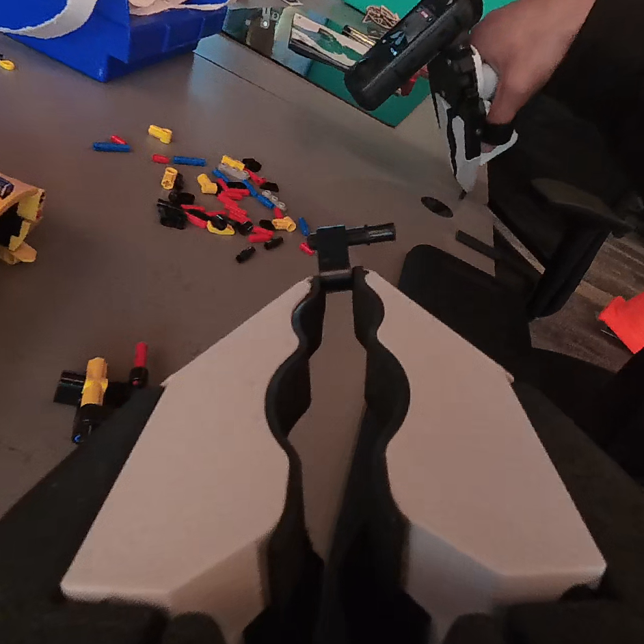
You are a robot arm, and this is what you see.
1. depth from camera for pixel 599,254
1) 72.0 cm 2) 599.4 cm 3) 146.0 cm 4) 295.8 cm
4)
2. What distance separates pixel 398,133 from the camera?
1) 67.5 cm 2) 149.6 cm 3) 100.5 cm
1)
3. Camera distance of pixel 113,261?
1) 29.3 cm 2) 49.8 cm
1)
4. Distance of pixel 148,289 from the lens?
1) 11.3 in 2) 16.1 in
1)
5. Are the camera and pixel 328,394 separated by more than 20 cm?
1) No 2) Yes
2)
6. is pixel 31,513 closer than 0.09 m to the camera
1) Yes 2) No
1)
